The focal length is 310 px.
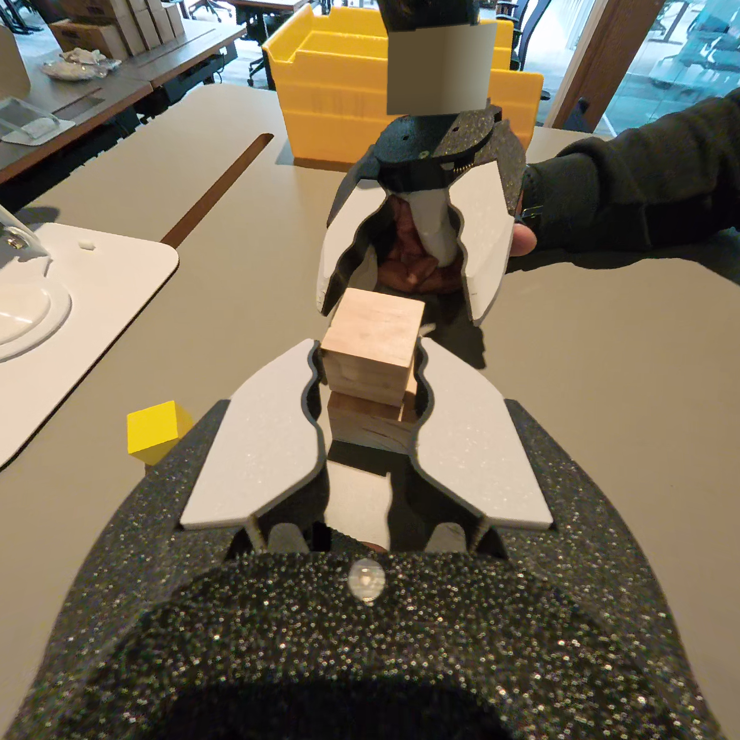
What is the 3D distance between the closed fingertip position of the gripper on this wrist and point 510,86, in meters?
0.353

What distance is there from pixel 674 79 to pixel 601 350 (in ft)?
18.039

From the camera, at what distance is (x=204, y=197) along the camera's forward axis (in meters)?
0.343

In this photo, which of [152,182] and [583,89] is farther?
[583,89]

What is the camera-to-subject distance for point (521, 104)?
12.77 inches

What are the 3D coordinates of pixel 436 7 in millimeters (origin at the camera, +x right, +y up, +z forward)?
(31, 169, 145)

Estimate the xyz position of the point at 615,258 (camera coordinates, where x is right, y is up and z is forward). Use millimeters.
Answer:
(249, 113, 315)

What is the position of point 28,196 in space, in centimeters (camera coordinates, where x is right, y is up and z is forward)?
(-135.6, 68.8, 123.2)

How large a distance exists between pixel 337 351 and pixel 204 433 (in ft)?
0.202

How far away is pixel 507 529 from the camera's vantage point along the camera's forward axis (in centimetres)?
6.2

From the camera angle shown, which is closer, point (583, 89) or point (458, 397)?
point (458, 397)

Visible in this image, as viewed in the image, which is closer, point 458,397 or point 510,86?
point 458,397

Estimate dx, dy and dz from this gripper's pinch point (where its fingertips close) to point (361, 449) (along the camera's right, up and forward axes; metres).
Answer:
(-0.005, -0.061, 0.055)

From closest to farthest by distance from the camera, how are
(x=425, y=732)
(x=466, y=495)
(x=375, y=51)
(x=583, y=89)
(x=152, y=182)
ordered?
(x=425, y=732)
(x=466, y=495)
(x=152, y=182)
(x=375, y=51)
(x=583, y=89)

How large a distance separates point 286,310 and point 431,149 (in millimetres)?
153

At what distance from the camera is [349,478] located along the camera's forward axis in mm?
189

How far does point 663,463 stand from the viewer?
203 millimetres

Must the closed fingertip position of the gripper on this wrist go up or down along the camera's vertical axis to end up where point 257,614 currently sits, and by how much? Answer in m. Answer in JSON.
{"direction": "down", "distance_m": 0.046}

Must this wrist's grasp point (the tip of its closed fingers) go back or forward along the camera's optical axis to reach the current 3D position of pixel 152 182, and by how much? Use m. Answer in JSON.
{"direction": "forward", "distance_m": 0.210}

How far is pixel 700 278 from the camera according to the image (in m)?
0.307

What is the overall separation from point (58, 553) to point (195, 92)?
0.650 m

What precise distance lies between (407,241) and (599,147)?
0.196m

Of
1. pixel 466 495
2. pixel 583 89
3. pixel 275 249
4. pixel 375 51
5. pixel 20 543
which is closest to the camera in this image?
pixel 466 495

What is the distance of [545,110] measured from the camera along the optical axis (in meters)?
2.842

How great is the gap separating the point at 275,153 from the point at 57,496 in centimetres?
42.5

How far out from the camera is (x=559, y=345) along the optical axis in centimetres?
25.3

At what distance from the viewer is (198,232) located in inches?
12.12
